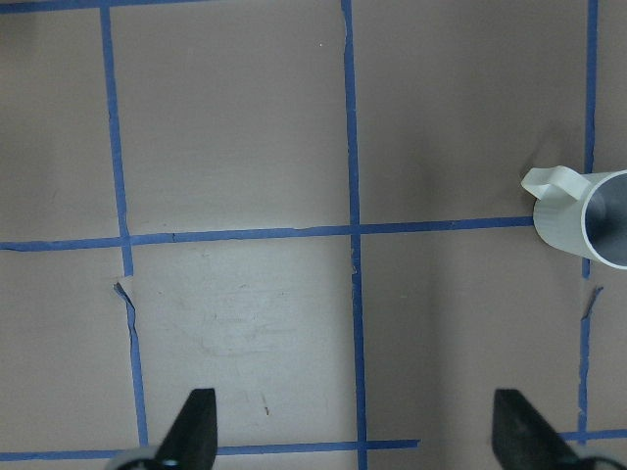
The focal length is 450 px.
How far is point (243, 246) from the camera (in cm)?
47.4
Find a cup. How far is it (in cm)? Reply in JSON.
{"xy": [580, 211], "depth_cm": 37.5}
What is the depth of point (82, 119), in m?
0.461
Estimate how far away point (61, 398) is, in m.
0.496
